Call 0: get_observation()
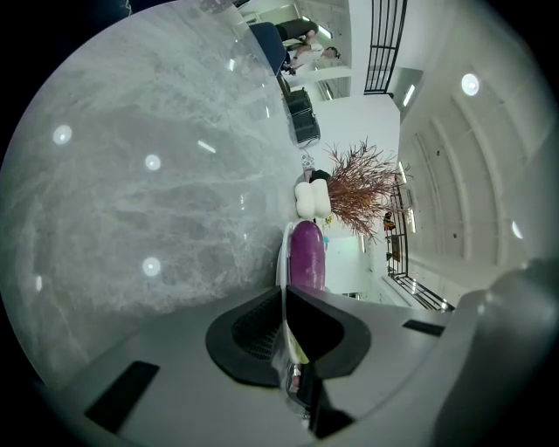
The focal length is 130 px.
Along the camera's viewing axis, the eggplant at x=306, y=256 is 0.15 meters out.
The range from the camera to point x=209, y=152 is 0.08 meters.
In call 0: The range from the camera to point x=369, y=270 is 4.13 meters.
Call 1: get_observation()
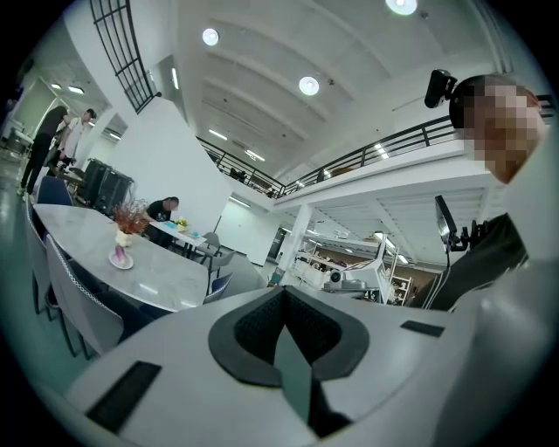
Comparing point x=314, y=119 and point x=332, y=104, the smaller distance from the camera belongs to point x=332, y=104.
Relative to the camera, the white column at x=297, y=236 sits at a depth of 3.13 meters.
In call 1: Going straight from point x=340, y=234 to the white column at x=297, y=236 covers 1.12 meters.
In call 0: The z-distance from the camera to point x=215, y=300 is 0.07 meters.
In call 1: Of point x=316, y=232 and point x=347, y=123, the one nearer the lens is point x=316, y=232.
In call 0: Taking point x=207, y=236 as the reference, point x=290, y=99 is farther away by 2.31 meters.
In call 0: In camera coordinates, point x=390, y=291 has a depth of 2.84 meters.
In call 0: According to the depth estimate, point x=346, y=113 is 2.73 meters from the camera.
